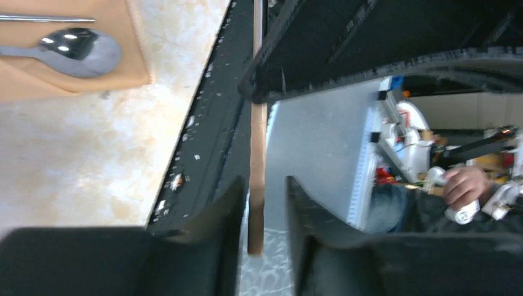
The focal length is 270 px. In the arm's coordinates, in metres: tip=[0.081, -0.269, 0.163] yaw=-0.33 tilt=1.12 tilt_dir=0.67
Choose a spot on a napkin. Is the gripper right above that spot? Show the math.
Napkin: at (29, 80)
Spot straight below the gripper: (144, 167)
Gap right in the image: about -0.086 m
Gap up in the image: about 0.063 m
Image right, in the arm's axes = (cos(yaw), sin(yaw)) = (cos(-0.33), sin(-0.33)) = (0.946, -0.324)
Image up, in the arm's axes = (-sin(yaw), cos(yaw)) = (0.324, 0.946)
Move = gap right * image right + gap up * image up = -0.086 * (0.946, -0.324) + 0.063 * (0.324, 0.946) = (-0.061, 0.087) m
New position = tip + move = (0.081, -0.269) + (-0.061, 0.087) = (0.020, -0.182) m
Distance to move = sqrt((-0.061)^2 + 0.087^2) = 0.106 m
Lined up (within 0.02 m)? 0.106 >= 0.02, so no
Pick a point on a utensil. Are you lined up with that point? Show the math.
Utensil: at (79, 50)
Spot straight below the gripper: (144, 167)
Gap right in the image: about -0.060 m
Gap up in the image: about 0.087 m
Image right, in the arm's axes = (cos(yaw), sin(yaw)) = (cos(-0.33), sin(-0.33)) = (0.946, -0.324)
Image up, in the arm's axes = (-sin(yaw), cos(yaw)) = (0.324, 0.946)
Move = gap right * image right + gap up * image up = -0.060 * (0.946, -0.324) + 0.087 * (0.324, 0.946) = (-0.029, 0.102) m
New position = tip + move = (0.081, -0.269) + (-0.029, 0.102) = (0.052, -0.167) m
Distance to move = sqrt((-0.029)^2 + 0.102^2) = 0.106 m
Lined up (within 0.02 m)? 0.106 >= 0.02, so no
